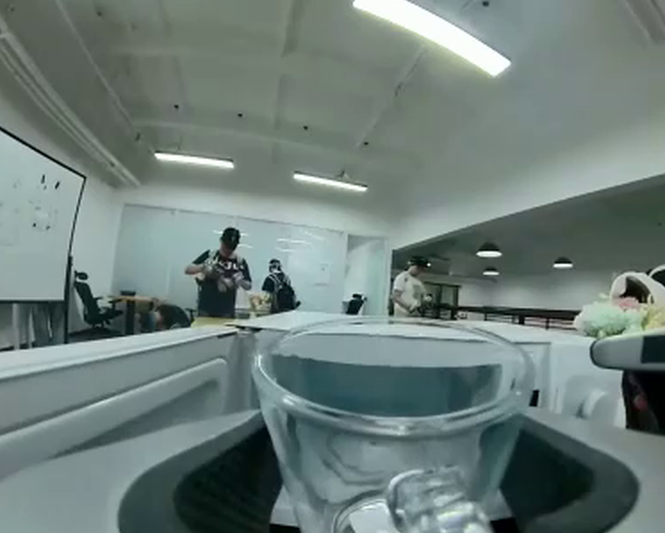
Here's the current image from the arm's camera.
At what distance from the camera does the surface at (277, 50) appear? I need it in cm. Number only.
289.6
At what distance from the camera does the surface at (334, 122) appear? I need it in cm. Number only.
427.4
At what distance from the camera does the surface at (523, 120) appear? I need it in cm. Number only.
256.6
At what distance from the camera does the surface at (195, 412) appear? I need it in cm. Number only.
19.7
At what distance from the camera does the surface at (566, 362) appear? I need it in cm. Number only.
20.2
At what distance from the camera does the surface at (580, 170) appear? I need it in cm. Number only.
190.5
